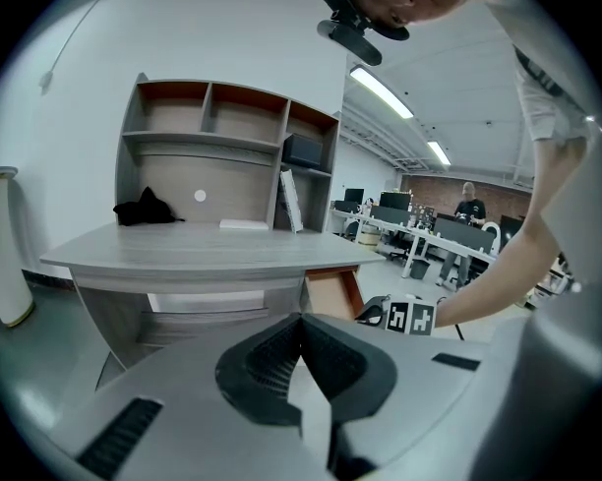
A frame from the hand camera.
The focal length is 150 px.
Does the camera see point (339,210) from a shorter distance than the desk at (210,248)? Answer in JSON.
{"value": false}
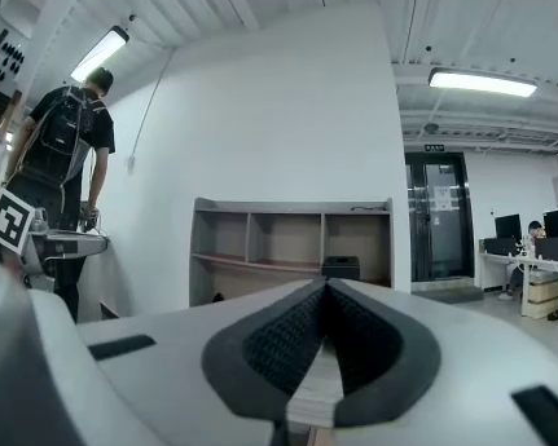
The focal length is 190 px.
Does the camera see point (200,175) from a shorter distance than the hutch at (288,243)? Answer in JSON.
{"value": false}
